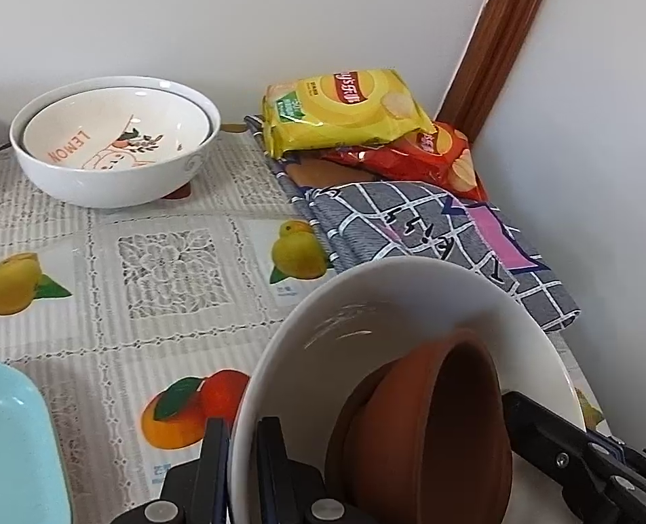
<question>What is the distance between the camera and the spot at column 426, row 154 (cm)? Answer in JSON.</question>
<answer>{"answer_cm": 47.6}</answer>
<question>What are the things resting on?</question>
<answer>A table with a fruit-patterned cover</answer>
<question>Estimate the camera's range to the spot at column 228, row 268. [cm] Answer in JSON.</question>
<answer>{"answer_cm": 33.4}</answer>
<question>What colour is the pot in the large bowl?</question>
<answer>The pot is reddish brown.</answer>
<question>What is the true 3D distance from the white bowl @ column 356, row 327 to the spot at column 534, row 209 (cm)? Answer in JSON.</question>
<answer>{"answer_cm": 57.4}</answer>
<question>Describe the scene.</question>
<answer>A black gripper is at a large white bowl with a brown, terracotta-like pot inside, above a table with a fruit-patterned cover. Behind it, a yellow and a red snack packet rest on a folded grey patterned cloth. Nested white bowls sit at the upper left, and part of a light blue dish shows at the left edge.</answer>
